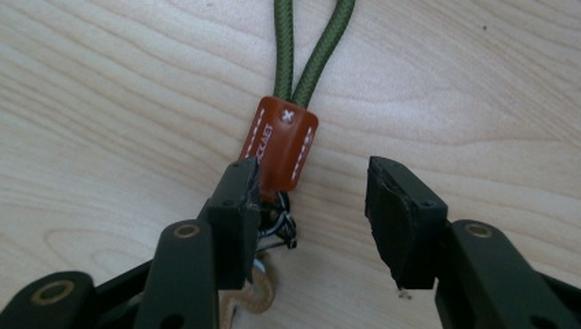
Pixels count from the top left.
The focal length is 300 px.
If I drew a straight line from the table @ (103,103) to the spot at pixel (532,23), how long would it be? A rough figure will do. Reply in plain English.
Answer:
About 18 centimeters.
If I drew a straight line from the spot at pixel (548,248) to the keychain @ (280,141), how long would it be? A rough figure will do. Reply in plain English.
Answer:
About 14 centimeters.
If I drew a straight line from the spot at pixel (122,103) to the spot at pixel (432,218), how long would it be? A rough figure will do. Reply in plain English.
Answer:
About 12 centimeters.
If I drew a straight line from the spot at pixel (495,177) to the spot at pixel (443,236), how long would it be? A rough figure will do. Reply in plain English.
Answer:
About 8 centimeters.
